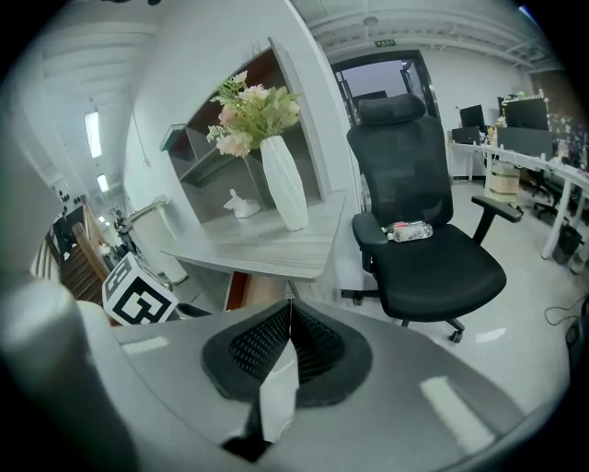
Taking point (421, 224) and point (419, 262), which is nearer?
point (419, 262)

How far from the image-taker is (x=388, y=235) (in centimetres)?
57.8

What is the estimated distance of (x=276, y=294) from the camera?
351 millimetres

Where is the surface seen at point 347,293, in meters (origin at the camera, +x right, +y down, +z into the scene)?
(0.348, 0.402, 0.813)

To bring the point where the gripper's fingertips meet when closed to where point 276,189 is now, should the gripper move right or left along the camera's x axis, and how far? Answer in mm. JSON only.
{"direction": "left", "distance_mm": 29}

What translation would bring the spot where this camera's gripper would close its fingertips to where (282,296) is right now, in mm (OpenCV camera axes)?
(-14, 88, 176)

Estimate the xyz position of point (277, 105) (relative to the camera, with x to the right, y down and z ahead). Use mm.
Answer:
(-29, -239, 212)

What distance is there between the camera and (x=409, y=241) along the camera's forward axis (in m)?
0.52

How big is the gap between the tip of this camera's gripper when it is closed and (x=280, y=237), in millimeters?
223

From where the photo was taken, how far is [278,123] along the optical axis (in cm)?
24.4

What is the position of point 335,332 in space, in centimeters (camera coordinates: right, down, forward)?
(2.2, 5.2, 6.0)

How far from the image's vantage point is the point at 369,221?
42.1cm

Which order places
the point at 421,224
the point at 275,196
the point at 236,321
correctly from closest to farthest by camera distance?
the point at 236,321
the point at 275,196
the point at 421,224

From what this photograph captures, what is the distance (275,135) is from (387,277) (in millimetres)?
531

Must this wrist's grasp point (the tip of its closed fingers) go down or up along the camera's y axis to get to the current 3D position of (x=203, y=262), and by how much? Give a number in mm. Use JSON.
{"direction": "down", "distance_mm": 33}

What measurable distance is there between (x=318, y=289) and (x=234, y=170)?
27.69 inches

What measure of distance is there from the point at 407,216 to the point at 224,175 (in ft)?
3.36

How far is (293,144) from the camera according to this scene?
1.660 feet

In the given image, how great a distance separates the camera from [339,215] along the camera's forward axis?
1.114 ft

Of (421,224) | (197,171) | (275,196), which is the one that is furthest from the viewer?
(197,171)

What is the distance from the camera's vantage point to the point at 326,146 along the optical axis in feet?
1.52

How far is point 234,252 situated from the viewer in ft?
1.09

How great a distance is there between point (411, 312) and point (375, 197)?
516 mm

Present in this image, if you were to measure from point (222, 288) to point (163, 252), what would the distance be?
1.680ft

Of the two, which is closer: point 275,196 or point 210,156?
point 275,196

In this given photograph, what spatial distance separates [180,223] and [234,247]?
1.44m
